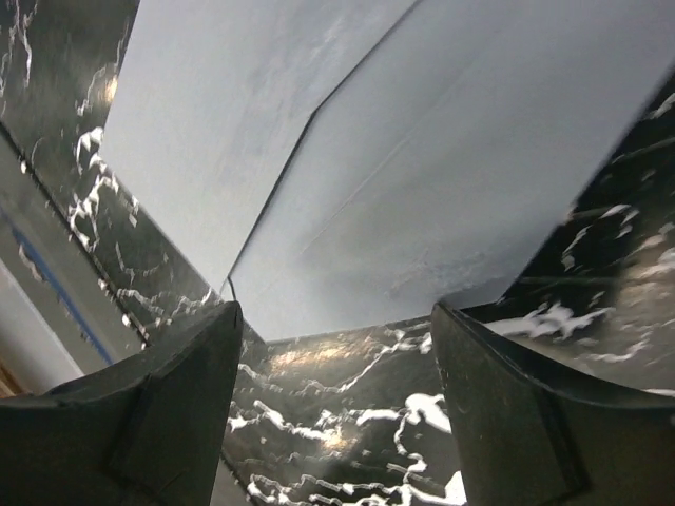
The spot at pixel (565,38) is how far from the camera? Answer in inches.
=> 3.9 in
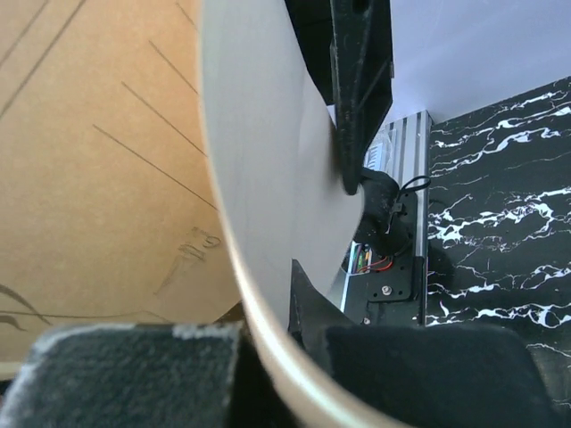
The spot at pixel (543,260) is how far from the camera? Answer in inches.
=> 16.2 in
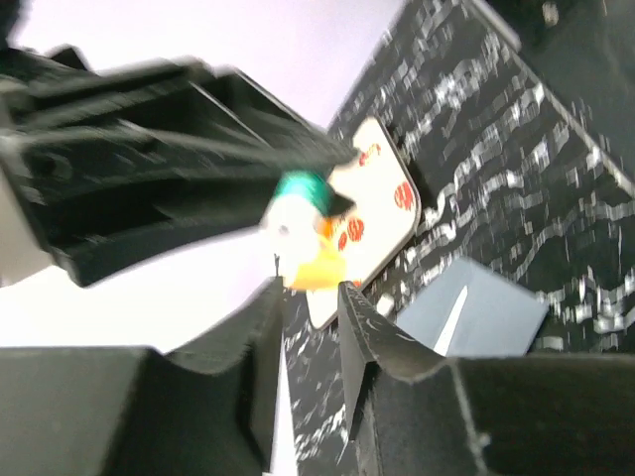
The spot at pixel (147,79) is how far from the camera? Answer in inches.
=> 6.5 in
